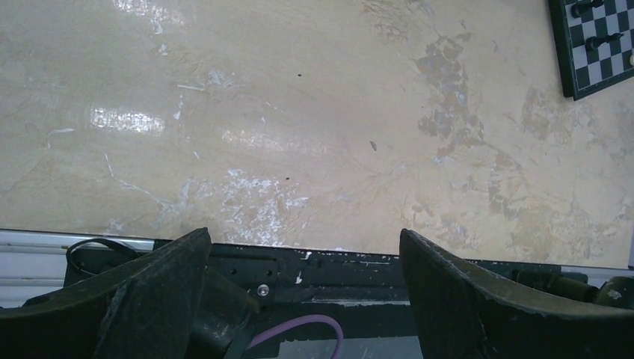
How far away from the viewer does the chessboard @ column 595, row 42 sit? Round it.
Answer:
Depth: 54 cm.
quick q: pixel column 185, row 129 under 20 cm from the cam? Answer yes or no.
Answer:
No.
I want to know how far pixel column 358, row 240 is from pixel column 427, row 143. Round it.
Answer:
They're about 17 cm apart.
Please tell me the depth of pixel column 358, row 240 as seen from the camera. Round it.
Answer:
Maybe 42 cm.
